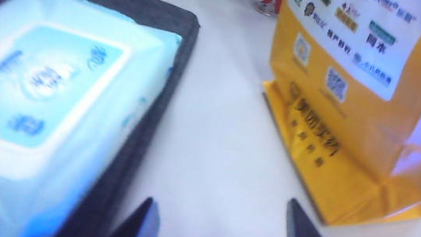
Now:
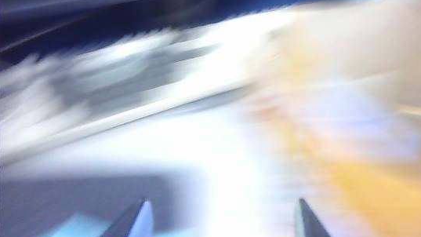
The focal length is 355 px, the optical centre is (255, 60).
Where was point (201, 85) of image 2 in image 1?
out of view
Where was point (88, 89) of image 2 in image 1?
out of view
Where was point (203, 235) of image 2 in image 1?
[209, 69]
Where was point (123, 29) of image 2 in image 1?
out of view
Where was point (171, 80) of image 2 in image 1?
out of view
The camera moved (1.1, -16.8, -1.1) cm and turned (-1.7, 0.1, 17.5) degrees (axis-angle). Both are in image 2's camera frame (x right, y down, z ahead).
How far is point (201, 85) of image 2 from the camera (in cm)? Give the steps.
Match in image 1: out of view, so can't triangulate
Depth by eye ≈ 51.6 cm
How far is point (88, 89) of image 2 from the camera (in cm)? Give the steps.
Match in image 1: out of view, so can't triangulate
Depth by eye ≈ 48.6 cm
